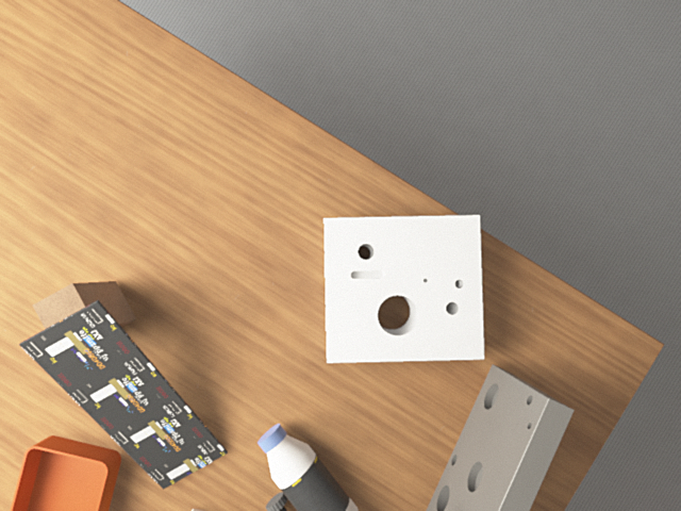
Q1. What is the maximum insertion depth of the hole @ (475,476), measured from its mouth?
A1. about 9 millimetres

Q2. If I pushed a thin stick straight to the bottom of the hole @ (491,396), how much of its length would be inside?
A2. about 9 millimetres

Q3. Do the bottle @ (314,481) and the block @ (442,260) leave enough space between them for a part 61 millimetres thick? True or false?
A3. true

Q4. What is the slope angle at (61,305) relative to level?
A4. about 0°

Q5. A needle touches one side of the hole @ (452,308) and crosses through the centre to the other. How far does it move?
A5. about 14 millimetres

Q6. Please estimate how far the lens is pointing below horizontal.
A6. about 88°

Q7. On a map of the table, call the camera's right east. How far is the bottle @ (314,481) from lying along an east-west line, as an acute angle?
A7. about 52°

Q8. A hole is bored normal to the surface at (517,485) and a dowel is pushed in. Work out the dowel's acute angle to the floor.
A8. about 89°

